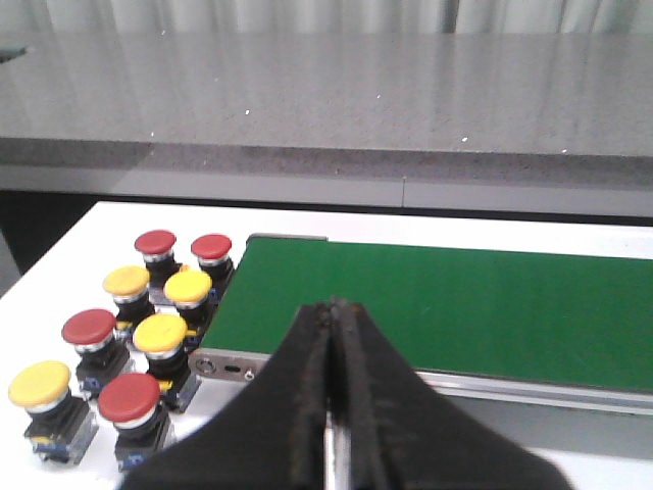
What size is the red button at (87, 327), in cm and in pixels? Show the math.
Actual size ≈ 3.8 cm
Endpoints: (63, 327), (114, 327)
Size in the image = 114 - 63 = 51 px
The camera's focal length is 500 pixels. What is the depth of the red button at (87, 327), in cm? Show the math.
Distance = focal length × actual size / size in the image = 500 × 3.8 / 51 = 37.3 cm
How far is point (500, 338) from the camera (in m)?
0.369
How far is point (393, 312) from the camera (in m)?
0.394
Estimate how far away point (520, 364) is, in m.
0.347
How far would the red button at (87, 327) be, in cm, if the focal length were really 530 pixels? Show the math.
Distance = focal length × actual size / size in the image = 530 × 3.8 / 51 = 39.5 cm
